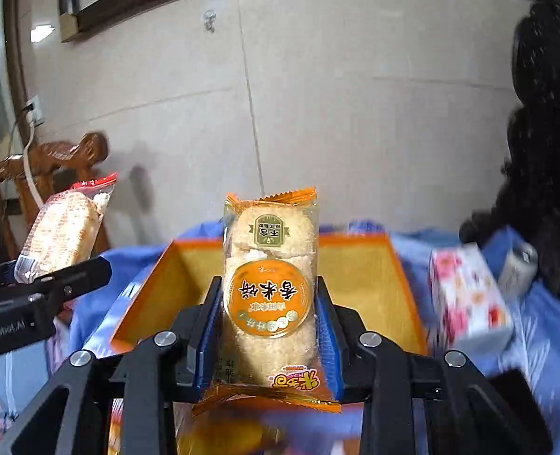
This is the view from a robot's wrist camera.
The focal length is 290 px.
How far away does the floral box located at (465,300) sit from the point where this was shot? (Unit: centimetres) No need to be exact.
31 centimetres
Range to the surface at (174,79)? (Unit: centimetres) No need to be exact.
47 centimetres
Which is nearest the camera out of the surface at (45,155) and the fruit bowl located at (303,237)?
not in the image
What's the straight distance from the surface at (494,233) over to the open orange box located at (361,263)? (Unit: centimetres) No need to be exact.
25 centimetres
